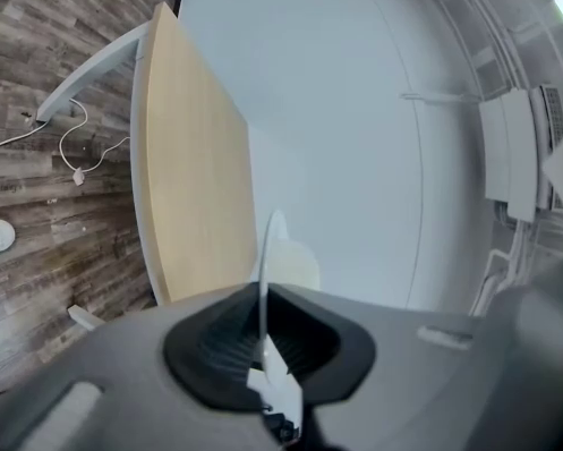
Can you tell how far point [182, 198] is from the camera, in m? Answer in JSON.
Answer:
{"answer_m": 0.340}
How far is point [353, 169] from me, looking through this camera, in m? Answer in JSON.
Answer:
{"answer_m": 1.184}
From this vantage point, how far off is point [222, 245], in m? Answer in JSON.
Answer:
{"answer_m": 0.597}
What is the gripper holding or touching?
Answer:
Unclear; a thin, blurry white shape is at its center, but it may be part of the gripper.
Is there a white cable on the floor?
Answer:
Yes, there is.
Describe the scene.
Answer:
The view is turned sideways, showing a table with a light wood top in front of a plain pale wall. A white cable lies on a grey-brown wood-look floor on the left, and pipes and pale boxes are on the right. A blurry grey and black part of the gripper fills the bottom.
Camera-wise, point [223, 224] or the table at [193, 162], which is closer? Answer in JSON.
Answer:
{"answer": "table at [193, 162]"}
